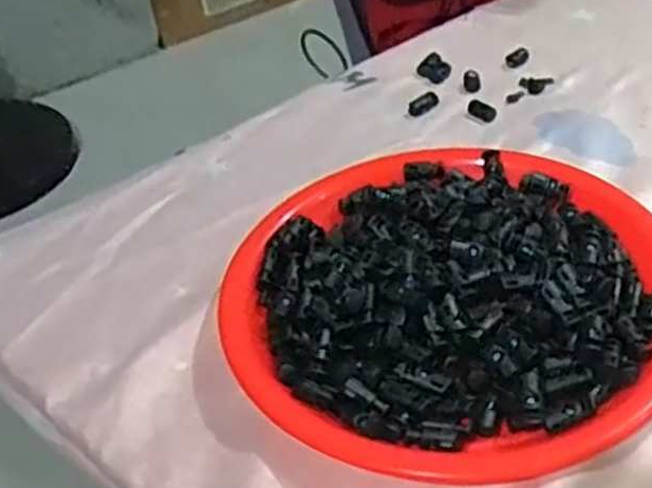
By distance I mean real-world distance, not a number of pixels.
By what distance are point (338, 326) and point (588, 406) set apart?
0.135m

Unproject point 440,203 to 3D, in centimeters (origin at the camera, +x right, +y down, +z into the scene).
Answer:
(7.1, -2.5, 49.6)

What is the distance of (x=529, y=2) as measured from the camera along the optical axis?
2.525 ft

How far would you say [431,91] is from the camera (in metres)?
0.646

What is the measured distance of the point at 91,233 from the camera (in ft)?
1.811

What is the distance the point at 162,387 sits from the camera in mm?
440

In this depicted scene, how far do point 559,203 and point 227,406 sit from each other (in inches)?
9.23

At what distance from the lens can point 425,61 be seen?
0.680 m

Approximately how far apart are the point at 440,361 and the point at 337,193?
0.157 metres

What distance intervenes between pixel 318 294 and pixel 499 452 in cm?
13.3

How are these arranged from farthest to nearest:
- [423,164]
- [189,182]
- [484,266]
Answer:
[189,182]
[423,164]
[484,266]

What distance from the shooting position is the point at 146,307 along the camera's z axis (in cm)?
48.7

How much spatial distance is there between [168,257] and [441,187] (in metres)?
0.177

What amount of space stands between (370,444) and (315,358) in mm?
57

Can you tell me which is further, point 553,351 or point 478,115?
point 478,115

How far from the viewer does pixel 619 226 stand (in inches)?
18.49

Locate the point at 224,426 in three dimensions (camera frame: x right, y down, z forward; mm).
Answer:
(-50, 92, 409)

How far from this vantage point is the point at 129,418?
42.8 centimetres

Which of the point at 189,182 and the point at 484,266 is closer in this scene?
the point at 484,266

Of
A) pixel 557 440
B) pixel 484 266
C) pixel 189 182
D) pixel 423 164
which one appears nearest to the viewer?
pixel 557 440

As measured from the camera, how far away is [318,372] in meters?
0.407

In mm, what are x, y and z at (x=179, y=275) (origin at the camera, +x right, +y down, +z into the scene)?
(-87, 20, 509)

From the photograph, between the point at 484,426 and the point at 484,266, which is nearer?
the point at 484,426
